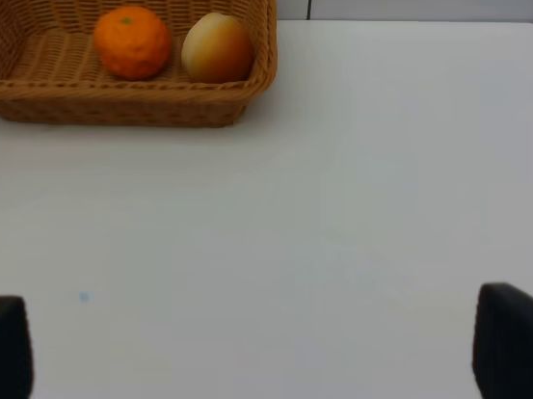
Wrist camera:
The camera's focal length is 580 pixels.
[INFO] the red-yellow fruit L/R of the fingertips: Left.
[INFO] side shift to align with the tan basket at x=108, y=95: 0.108m to the left.
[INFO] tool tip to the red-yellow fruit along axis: 0.429m.
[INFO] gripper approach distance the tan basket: 0.383m.
